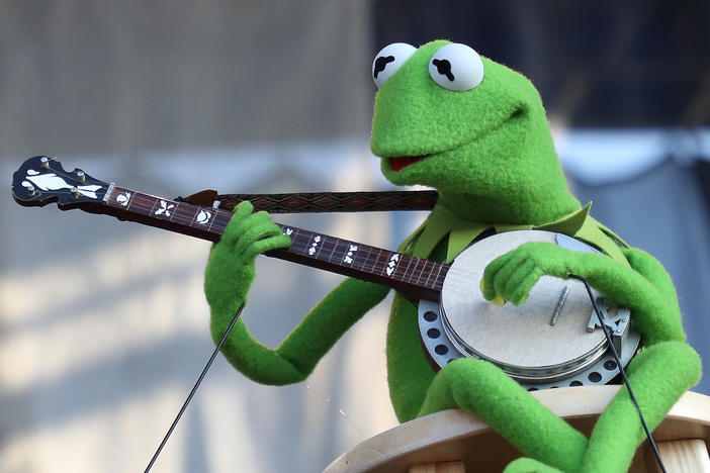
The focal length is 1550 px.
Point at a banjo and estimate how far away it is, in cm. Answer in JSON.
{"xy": [437, 287], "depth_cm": 137.5}
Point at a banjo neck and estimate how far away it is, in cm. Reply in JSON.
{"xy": [215, 220], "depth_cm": 140.0}
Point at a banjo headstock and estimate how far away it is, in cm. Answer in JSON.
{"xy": [55, 185], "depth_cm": 140.4}
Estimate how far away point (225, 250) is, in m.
1.388
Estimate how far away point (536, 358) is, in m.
1.278
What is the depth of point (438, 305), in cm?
138.0
